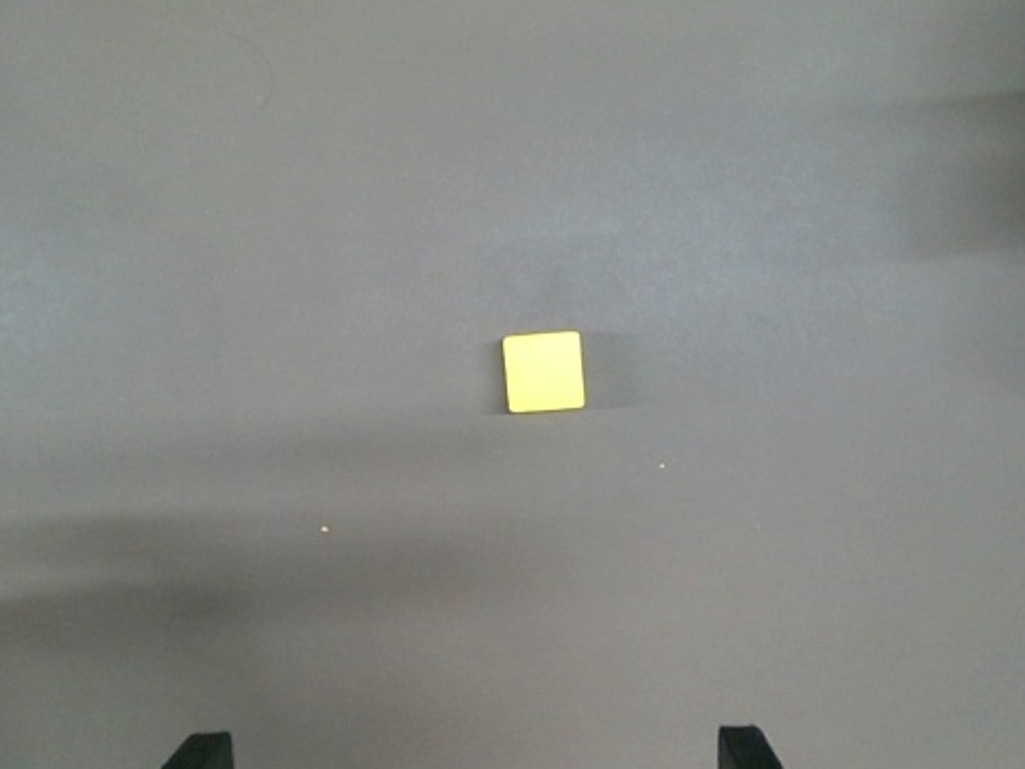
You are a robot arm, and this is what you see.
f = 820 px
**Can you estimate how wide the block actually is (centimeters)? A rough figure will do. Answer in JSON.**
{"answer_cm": 5}

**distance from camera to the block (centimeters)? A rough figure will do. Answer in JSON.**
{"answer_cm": 53}

